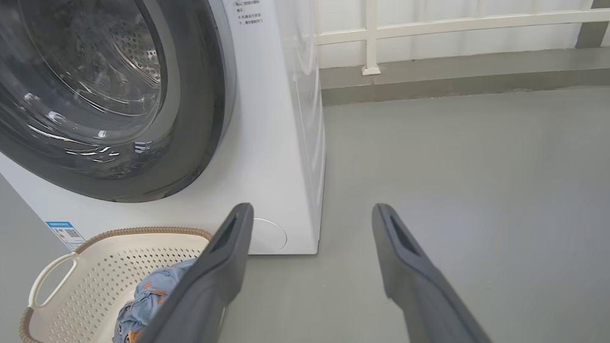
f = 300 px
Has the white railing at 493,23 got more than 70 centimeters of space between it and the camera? Yep
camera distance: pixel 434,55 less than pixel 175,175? Nope
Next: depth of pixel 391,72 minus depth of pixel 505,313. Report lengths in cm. 64.7
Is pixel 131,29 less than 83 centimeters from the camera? Yep
